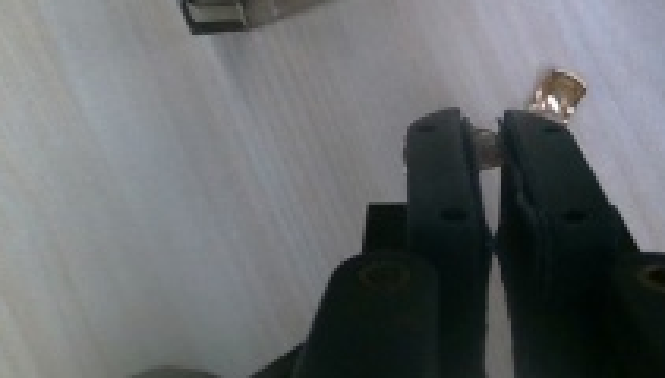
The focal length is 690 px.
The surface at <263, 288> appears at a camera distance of 17cm.
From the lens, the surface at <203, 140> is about 16cm away.
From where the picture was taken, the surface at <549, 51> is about 14cm away.
